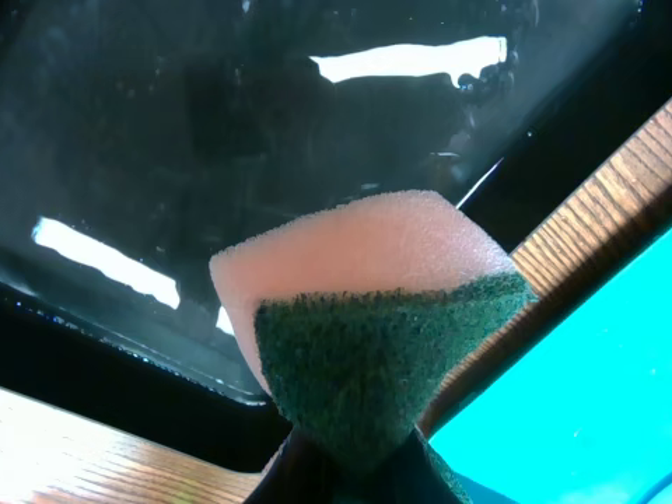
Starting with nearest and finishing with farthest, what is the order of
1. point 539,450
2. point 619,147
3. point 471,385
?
point 619,147, point 471,385, point 539,450

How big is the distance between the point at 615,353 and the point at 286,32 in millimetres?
255

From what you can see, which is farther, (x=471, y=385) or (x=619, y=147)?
(x=471, y=385)

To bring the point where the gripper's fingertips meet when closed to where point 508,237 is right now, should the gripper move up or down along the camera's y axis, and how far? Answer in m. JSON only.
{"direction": "up", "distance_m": 0.040}

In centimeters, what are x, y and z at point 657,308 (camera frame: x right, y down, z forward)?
(18.6, 3.3, 25.5)

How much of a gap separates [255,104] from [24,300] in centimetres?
12.7

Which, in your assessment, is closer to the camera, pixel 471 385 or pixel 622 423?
pixel 471 385

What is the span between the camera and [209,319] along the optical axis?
21.3 centimetres

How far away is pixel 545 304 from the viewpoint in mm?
244

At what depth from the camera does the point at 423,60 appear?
174mm

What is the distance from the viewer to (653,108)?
0.512 ft

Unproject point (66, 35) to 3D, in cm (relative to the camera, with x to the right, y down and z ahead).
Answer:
(-9.0, -7.2, 15.4)

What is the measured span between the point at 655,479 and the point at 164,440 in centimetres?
36.7

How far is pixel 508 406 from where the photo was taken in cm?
27.5

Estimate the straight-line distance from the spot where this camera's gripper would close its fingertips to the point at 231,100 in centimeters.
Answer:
12.5

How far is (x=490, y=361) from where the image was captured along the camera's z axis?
0.847 feet

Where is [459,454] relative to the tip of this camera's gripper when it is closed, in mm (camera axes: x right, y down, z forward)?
(78, 97, 195)

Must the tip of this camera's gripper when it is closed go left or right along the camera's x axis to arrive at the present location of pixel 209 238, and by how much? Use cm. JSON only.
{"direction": "left", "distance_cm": 5.6}

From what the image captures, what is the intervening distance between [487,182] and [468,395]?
5.27 inches

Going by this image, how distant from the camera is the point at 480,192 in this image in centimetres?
20.0

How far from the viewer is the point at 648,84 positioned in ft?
0.53

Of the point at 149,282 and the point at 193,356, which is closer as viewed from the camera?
the point at 149,282

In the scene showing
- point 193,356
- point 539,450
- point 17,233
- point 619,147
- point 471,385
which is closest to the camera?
point 619,147

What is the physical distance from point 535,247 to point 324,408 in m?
0.19

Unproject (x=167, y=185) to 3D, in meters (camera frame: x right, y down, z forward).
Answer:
(-0.067, -0.026, 0.182)

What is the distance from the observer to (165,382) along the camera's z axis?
21.5 centimetres

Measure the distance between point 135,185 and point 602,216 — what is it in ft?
0.71
